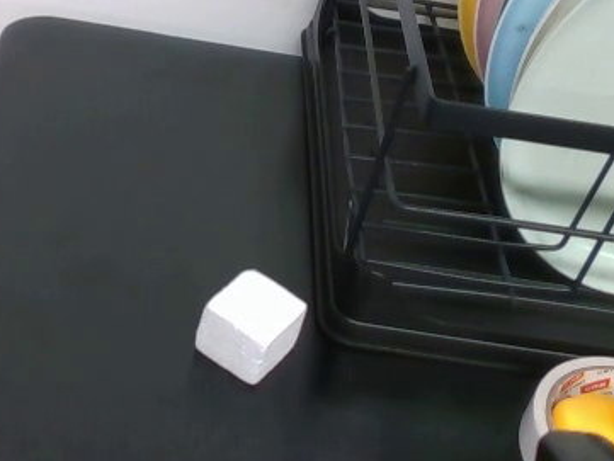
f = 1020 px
> Is point (274, 458) more than 23 centimetres from where the picture was taken? Yes or no?
yes
> What's the distance to point (477, 118) from the camera position? Tell me briefly.
The depth is 41.0 centimetres.
> From the viewpoint of this shot, is point (257, 409) under 20 centimetres away? Yes or no?
no
